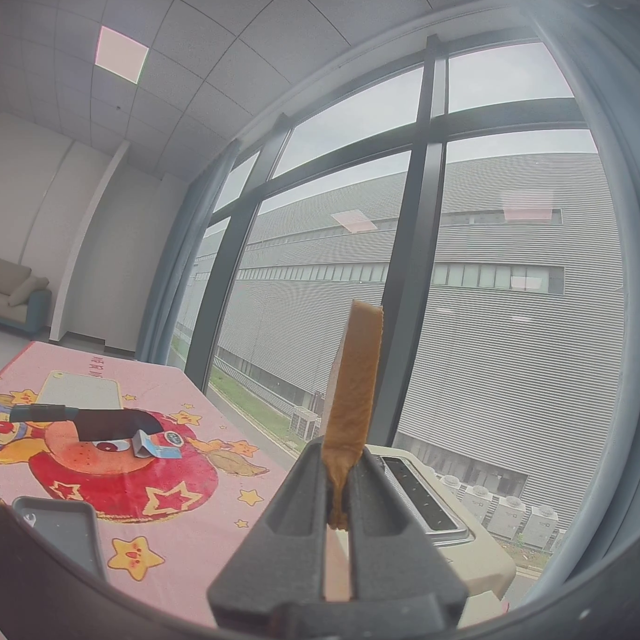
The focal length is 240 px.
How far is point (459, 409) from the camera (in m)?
0.603
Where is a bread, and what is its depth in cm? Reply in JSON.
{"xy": [352, 399], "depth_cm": 7.4}
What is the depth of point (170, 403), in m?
0.555
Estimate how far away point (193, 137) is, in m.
2.203
